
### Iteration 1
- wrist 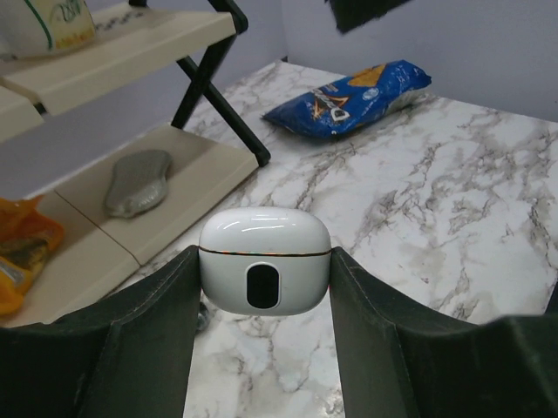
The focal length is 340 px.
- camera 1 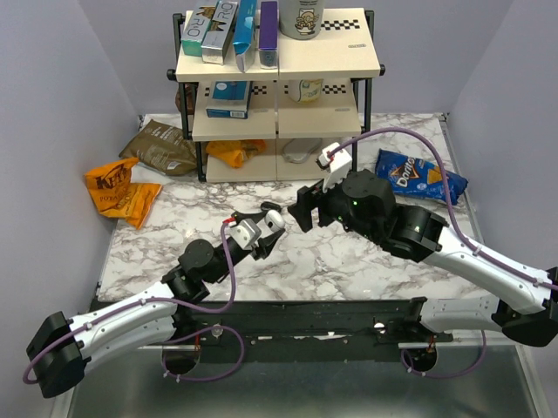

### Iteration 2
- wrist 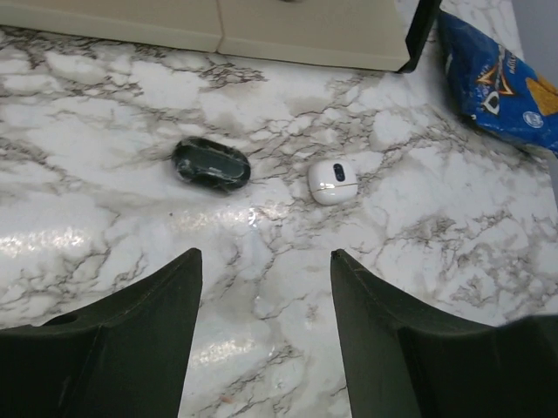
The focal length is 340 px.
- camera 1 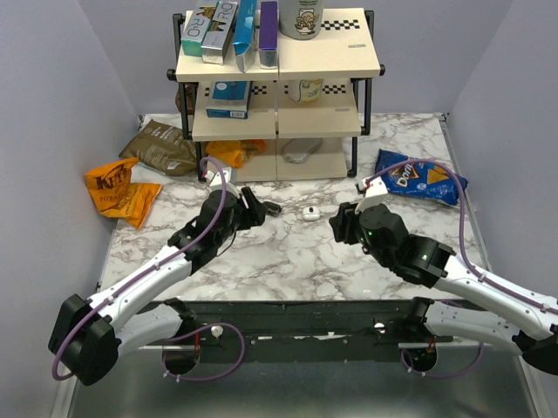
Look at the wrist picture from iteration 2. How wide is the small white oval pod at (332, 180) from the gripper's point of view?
5.0 centimeters

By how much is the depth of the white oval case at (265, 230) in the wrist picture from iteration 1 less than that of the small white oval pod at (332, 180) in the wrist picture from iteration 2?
20.9 centimeters

